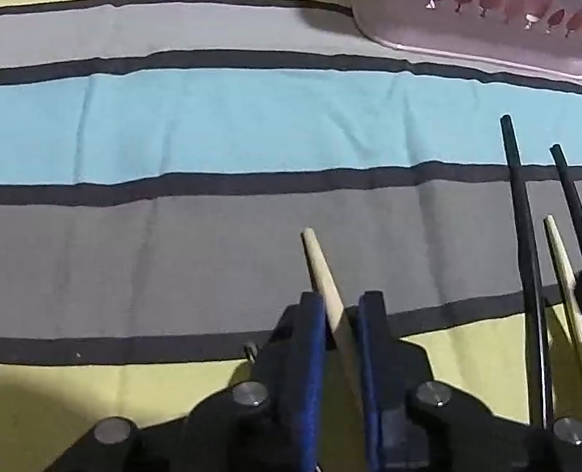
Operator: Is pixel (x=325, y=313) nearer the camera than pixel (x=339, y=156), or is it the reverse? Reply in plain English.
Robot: It looks like pixel (x=325, y=313) is nearer.
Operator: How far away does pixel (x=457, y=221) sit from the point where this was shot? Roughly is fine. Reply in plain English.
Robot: I'd estimate 15cm.
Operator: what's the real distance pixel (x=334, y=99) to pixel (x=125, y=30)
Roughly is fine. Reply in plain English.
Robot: It comes to 9cm.
